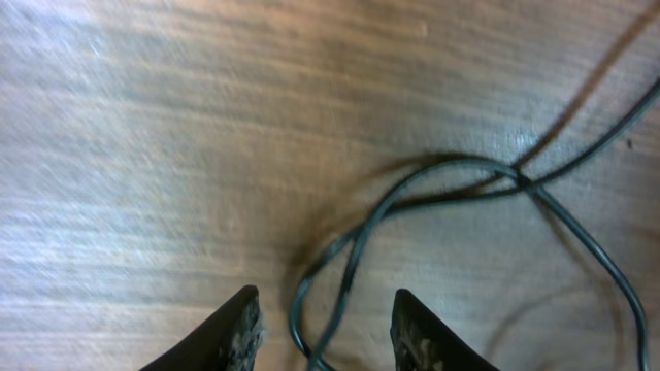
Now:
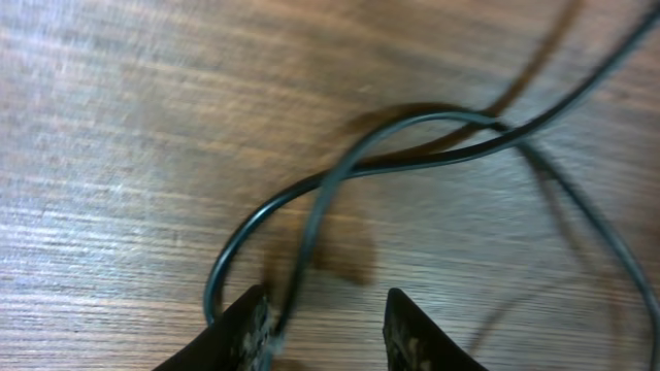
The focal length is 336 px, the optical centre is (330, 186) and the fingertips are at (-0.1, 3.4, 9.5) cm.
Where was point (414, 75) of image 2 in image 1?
[448, 128]
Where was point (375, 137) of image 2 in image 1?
[408, 183]
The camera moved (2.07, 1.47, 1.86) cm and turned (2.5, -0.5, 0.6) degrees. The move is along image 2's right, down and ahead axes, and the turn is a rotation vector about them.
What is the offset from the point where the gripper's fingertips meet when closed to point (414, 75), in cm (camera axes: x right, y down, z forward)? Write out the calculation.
In image 1: (448, 128)
Lens distortion: small
With the camera's turn undone = (448, 128) rotated by (-2.5, 0.5, -0.6) degrees = (450, 142)
Shift in y = 142 − 75 = 67 px
Pixels from centre = 142 − 186 = -44 px
Depth = (focal length × move down − pixels from centre × move ahead) / shift = (336 × 1.47 − (-44) × 1.86) / 67 = (493.92 − (-81.84)) / 67 = 575.76 / 67 = 8.6 cm
Right of the camera = (x − centre x) × depth / focal length = (414 − 330) × 8.6 / 336 = 2.1 cm
Down from the camera = (y − centre y) × depth / focal length = (75 − 186) × 8.6 / 336 = -2.8 cm
From the fingertips = (right, down, depth) − fingertips = (2.1, -2.8, 8.6) − (-0.1, 3.4, 9.5) = (2.2, -6.2, -0.9) cm
Between the fingers? no
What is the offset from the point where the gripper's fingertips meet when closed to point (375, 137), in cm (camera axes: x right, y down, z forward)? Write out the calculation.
In image 1: (408, 183)
Lens distortion: small
With the camera's turn undone = (408, 183) rotated by (-2.5, 0.5, -0.6) degrees = (411, 197)
Shift in y = 197 − 137 = 60 px
Pixels from centre = 197 − 186 = 11 px
Depth = (focal length × move down − pixels from centre × move ahead) / shift = (336 × 1.47 − 11 × 1.86) / 60 = (493.92 − 20.46) / 60 = 473.46 / 60 = 7.9 cm
Right of the camera = (x − centre x) × depth / focal length = (375 − 330) × 7.9 / 336 = 1.1 cm
Down from the camera = (y − centre y) × depth / focal length = (137 − 186) × 7.9 / 336 = -1.2 cm
From the fingertips = (right, down, depth) − fingertips = (1.1, -1.2, 7.9) − (-0.1, 3.4, 9.5) = (1.2, -4.6, -1.6) cm
Between the fingers? no
